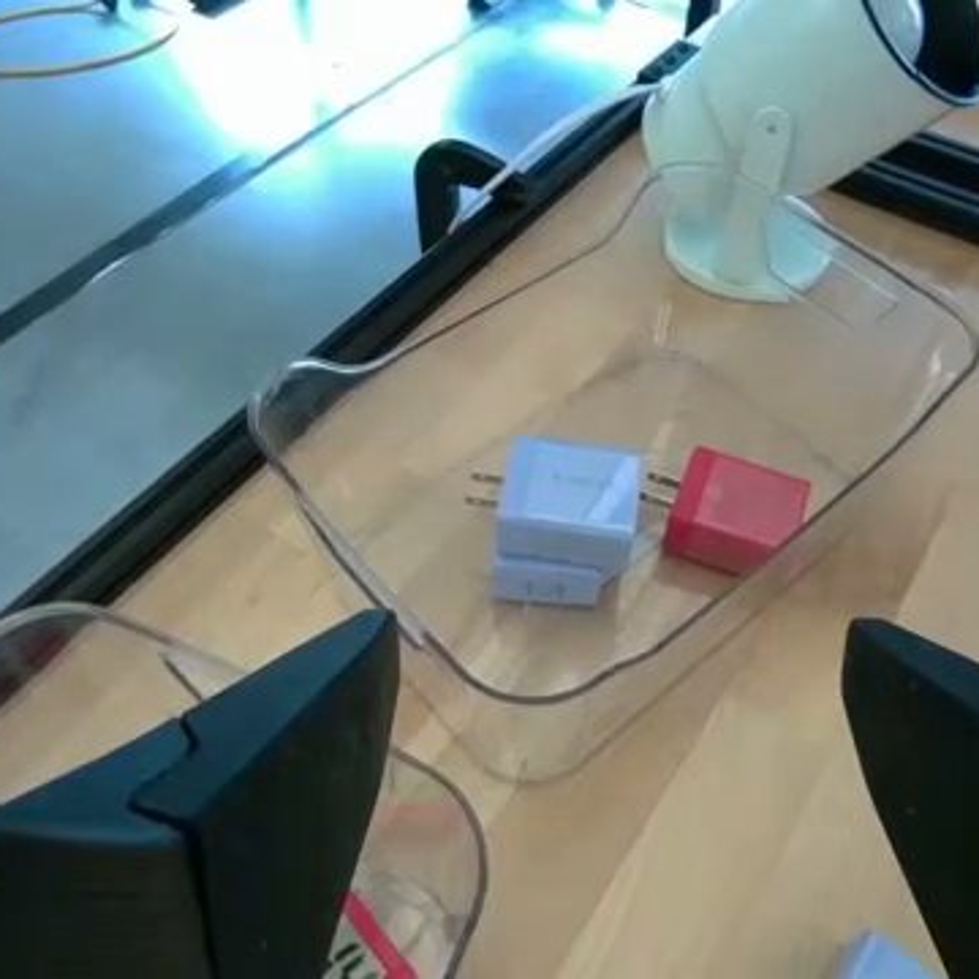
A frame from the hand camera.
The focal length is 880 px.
- What's the distance between the lilac cube-shaped plug at (569, 518) and the red plug block at (738, 509)?
a) 0.12 m
b) 0.08 m
- b
- What does the red plug block at (738, 509) measure across?
a) 0.04 m
b) 0.05 m
c) 0.02 m
- b
- i wonder if the lilac cube-shaped plug at (569, 518) is wider than 0.11 m
a) Yes
b) No
- b
